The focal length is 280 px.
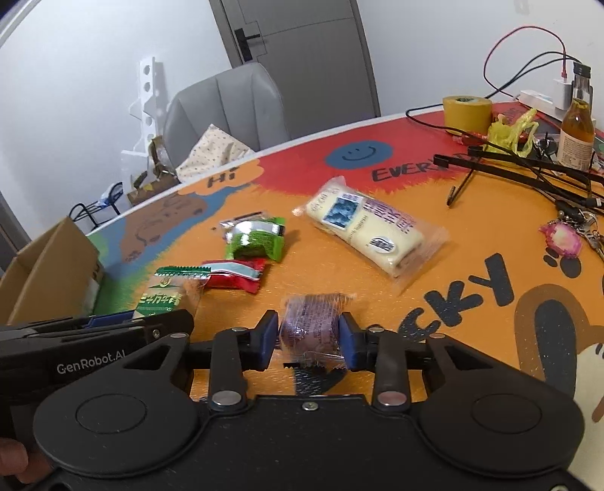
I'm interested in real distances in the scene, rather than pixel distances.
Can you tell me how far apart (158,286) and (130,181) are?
5.870 feet

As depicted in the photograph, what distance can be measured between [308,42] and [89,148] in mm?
1759

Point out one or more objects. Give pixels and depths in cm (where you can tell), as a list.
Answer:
- purple wrapped snack (310, 329): 13.2 cm
- yellow tape roll (467, 111): 32.5 cm
- bottle (576, 128)
- pink keychain (561, 238)
- red packet (235, 279): 23.3 cm

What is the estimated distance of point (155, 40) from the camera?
4.063 feet

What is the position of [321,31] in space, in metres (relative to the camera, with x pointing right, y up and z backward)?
(0.074, 1.395, -1.412)

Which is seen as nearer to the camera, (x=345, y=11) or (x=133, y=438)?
(x=133, y=438)

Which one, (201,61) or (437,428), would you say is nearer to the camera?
(437,428)

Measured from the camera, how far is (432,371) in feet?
0.249

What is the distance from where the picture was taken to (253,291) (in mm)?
230

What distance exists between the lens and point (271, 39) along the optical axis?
4.618ft

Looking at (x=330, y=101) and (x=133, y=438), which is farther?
(x=330, y=101)

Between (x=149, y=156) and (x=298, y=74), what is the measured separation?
109.8 centimetres

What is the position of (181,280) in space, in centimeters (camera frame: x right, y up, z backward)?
(-9.5, -2.3, -19.2)

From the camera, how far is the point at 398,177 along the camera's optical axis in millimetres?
309

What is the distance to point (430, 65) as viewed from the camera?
95.3 centimetres

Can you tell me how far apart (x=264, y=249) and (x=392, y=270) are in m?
0.116

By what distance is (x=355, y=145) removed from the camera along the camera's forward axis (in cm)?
40.4

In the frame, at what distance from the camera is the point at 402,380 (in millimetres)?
65
